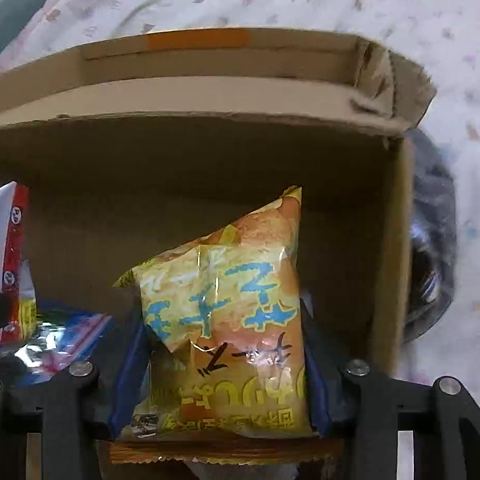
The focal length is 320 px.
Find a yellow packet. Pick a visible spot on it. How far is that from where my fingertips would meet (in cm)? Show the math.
Where the fingertips would meet: pixel (221, 315), depth: about 12.9 cm
Yellow packet: pixel (219, 297), depth: about 9.3 cm
Ahead = object depth - fingertip depth = 9.3 - 12.9 = -3.6 cm
Right of the fingertips: about -0.1 cm
Down from the fingertips: about -1.6 cm
Straight-line distance = sqrt(ahead^2 + right^2 + down^2) = sqrt((-3.6)^2 + (-0.1)^2 + (-1.6)^2) = 3.9 cm
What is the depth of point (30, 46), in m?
0.350
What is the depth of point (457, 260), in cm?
18.8
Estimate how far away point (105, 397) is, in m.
0.067
